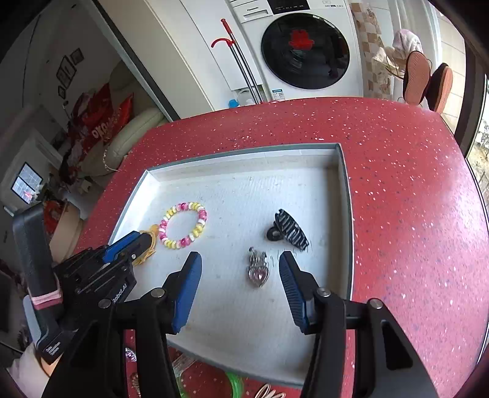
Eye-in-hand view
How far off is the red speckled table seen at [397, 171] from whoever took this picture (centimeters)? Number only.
15

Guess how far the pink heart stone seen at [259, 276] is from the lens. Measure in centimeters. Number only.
16

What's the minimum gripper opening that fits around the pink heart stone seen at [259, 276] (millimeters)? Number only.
17

